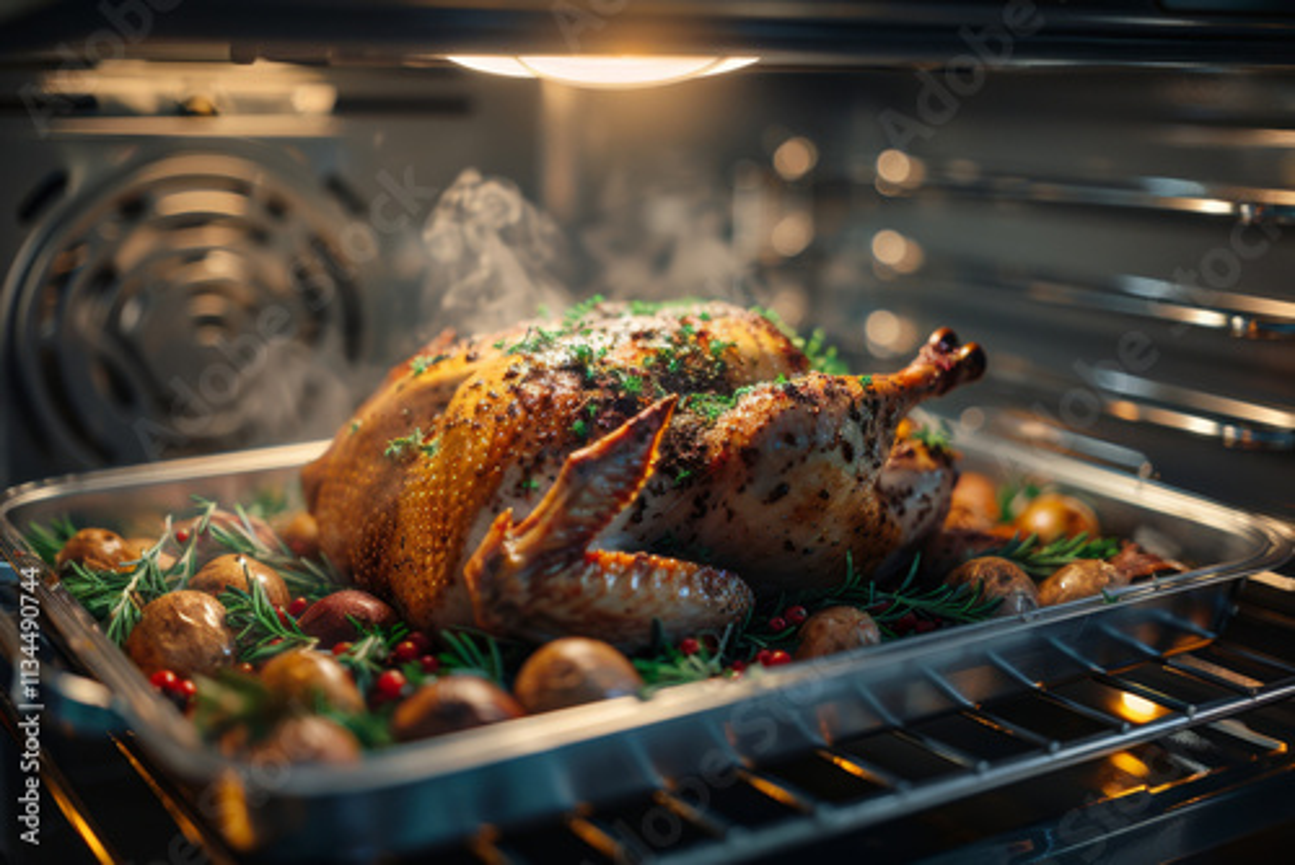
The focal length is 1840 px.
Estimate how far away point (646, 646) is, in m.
0.809
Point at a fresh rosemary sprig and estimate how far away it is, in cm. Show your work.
Pixel: (876, 604)
Opposite edges: (744, 628), (998, 599)
Apparent span = sqrt((998 - 744)**2 + (628 - 599)**2) = 256 px
Actual span ~ 12.2 cm
Depth = focal length * actual span / apparent span = 1840 * 12.2 / 256 = 87.7 cm
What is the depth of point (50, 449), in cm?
106.3
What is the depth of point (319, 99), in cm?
111.7
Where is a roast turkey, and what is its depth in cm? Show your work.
Pixel: (630, 475)
Opposite edges: (309, 501), (941, 449)
Apparent span = sqrt((941 - 309)**2 + (501 - 449)**2) = 634 px
Actual span ~ 29.4 cm
Depth = focal length * actual span / apparent span = 1840 * 29.4 / 634 = 85.3 cm
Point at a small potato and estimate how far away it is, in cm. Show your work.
Pixel: (573, 674)
Opposite edges: (514, 685), (633, 666)
Apparent span = sqrt((633 - 514)**2 + (685 - 666)**2) = 121 px
Actual span ~ 4.8 cm
Depth = focal length * actual span / apparent span = 1840 * 4.8 / 121 = 73.0 cm
